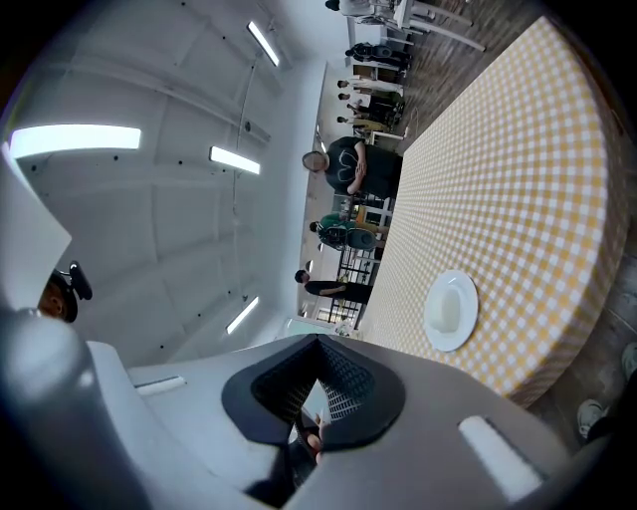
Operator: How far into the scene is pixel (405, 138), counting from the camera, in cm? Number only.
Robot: 263.5
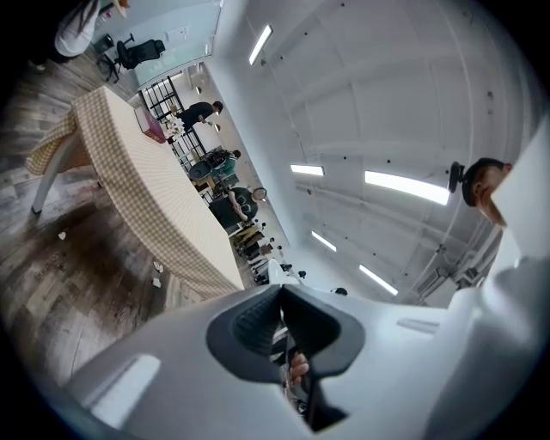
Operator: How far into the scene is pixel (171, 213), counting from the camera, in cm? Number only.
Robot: 43.2
